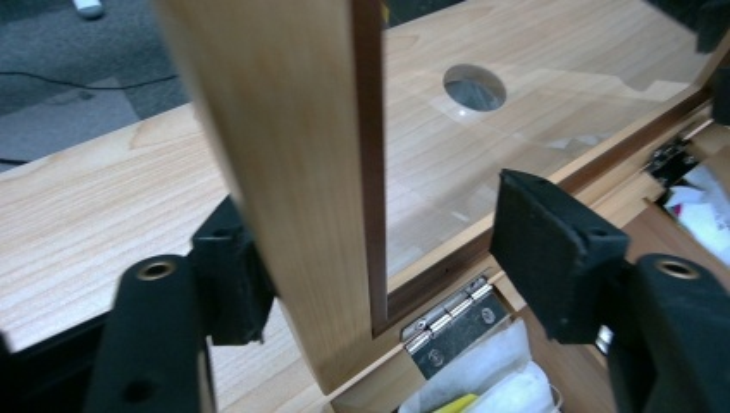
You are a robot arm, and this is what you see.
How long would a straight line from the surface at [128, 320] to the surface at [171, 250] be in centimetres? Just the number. 14.8
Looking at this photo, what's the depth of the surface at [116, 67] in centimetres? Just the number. 110.7
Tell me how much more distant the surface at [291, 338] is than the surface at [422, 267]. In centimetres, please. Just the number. 7.3
